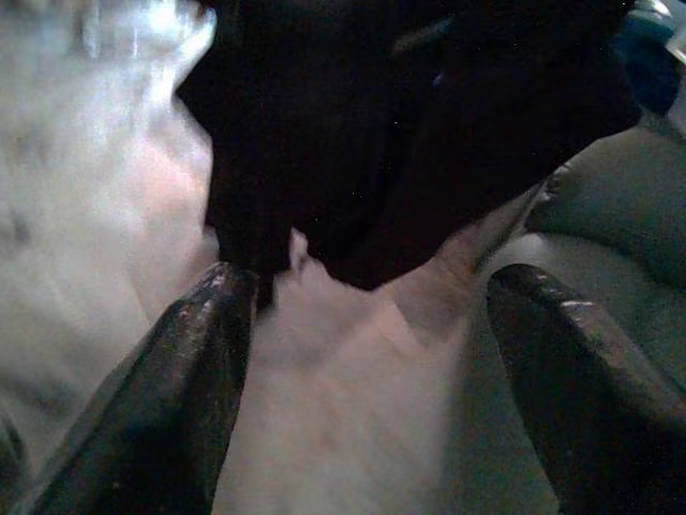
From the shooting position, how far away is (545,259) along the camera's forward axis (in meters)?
0.634

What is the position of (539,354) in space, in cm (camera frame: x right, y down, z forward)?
(3.6, 1.8, 7.8)

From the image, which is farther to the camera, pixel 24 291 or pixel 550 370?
pixel 24 291

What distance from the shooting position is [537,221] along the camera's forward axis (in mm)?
675

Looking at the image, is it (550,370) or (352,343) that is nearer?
(550,370)

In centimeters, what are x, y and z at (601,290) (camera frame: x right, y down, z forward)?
(36.3, 5.3, 60.1)

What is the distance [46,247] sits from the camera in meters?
0.901

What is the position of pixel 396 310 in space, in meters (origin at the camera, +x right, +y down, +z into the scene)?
(0.124, 0.138, 1.019)

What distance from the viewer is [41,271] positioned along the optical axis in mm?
866

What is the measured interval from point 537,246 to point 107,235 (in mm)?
879

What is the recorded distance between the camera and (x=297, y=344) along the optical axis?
35.36 inches

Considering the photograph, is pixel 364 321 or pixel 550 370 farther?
pixel 364 321

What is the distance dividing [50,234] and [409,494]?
2.987 ft

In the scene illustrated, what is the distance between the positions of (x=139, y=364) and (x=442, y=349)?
0.972 metres

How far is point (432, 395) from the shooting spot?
901 mm

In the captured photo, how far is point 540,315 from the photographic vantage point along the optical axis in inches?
3.09

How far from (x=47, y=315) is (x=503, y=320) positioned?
0.956 metres

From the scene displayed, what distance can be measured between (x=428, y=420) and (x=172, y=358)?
0.892 meters

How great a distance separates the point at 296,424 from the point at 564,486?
2.639 ft

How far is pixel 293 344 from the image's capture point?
0.894 m

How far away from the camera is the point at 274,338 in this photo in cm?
89.4
